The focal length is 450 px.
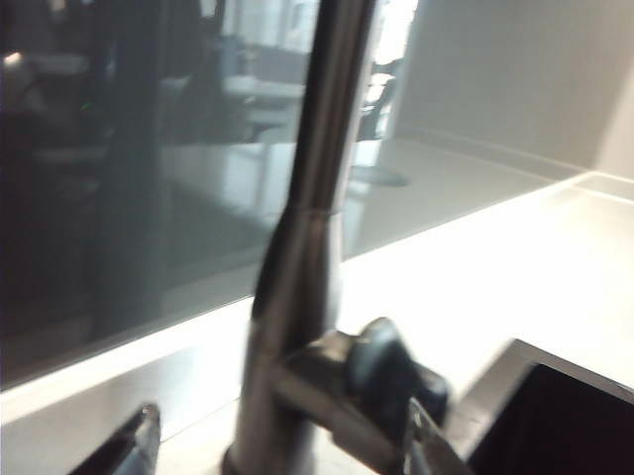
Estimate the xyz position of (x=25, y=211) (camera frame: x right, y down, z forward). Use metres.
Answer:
(-0.116, -0.011, 0.175)

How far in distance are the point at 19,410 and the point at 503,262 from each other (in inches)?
21.82

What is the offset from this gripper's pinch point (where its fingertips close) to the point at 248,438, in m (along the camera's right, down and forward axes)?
(-0.025, 0.052, 0.107)

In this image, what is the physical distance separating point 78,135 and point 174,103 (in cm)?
4.5

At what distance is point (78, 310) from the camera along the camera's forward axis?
8.05 inches

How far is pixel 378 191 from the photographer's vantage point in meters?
0.39

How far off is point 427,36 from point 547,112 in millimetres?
384

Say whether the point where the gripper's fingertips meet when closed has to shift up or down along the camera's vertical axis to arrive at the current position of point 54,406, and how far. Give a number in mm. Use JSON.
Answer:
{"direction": "down", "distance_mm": 30}

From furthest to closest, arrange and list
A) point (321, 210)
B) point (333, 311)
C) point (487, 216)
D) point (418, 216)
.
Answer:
1. point (487, 216)
2. point (418, 216)
3. point (333, 311)
4. point (321, 210)

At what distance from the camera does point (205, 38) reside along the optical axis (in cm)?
20.6

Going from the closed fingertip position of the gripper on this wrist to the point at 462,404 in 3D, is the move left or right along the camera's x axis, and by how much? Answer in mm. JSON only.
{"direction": "right", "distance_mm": 101}

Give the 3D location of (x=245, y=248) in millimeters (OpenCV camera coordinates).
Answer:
(-51, 7, 286)

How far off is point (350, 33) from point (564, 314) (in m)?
0.43

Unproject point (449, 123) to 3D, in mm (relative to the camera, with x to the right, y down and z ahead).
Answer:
(122, -115, 446)

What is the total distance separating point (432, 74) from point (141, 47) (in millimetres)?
270

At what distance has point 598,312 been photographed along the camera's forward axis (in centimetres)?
49.1

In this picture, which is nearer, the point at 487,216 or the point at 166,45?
the point at 166,45

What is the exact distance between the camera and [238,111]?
9.40 inches

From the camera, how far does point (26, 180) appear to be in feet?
0.56

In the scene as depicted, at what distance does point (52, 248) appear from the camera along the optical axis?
18.7cm

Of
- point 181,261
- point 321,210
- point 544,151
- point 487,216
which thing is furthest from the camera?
point 544,151

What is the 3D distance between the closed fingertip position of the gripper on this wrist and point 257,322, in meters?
0.10

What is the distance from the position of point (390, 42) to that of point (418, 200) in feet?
0.57

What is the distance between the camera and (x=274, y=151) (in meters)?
0.27

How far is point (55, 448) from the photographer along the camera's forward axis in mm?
189

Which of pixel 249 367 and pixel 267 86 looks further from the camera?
pixel 267 86

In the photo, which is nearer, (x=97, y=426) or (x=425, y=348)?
(x=97, y=426)
